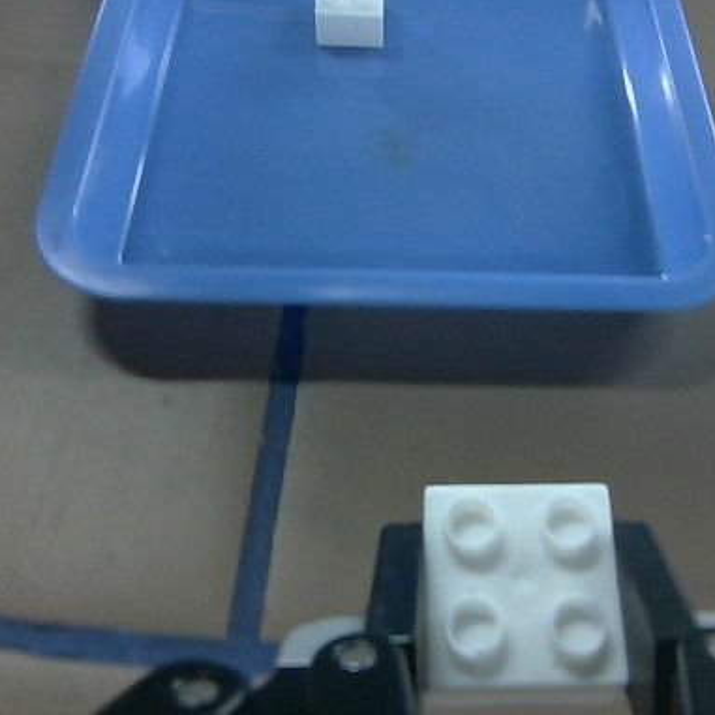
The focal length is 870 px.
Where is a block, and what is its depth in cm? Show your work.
Position in the image: (520, 622)
Opposite edges: (421, 593), (618, 593)
Apparent span = 618 − 421 = 197 px
Physical span ≈ 2.9 cm
Depth = focal length × physical span ÷ apparent span = 870 × 2.9 ÷ 197 = 12.8 cm
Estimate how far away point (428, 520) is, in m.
0.137
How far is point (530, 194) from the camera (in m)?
0.375
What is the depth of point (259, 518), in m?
0.286
